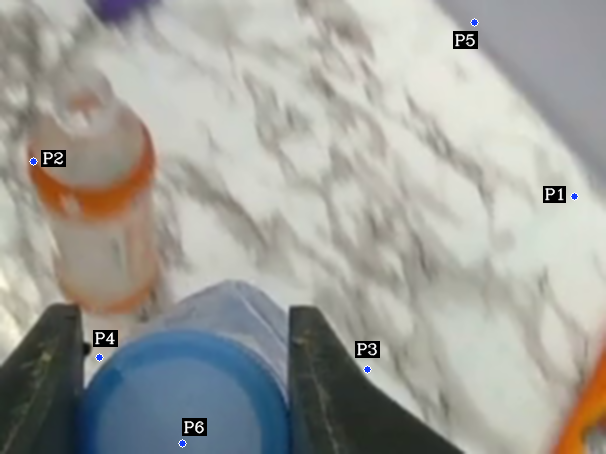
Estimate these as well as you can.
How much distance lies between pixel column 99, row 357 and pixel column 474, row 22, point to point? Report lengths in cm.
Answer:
38.5
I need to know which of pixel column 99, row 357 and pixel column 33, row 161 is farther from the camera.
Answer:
pixel column 99, row 357
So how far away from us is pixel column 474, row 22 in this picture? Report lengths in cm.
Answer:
72.0
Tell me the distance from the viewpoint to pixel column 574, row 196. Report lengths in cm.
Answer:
67.5
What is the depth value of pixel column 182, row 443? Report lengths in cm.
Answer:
12.1
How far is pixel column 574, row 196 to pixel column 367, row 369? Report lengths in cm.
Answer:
20.6
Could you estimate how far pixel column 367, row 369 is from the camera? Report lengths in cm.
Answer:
59.7
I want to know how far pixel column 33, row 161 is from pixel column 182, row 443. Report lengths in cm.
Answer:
34.4
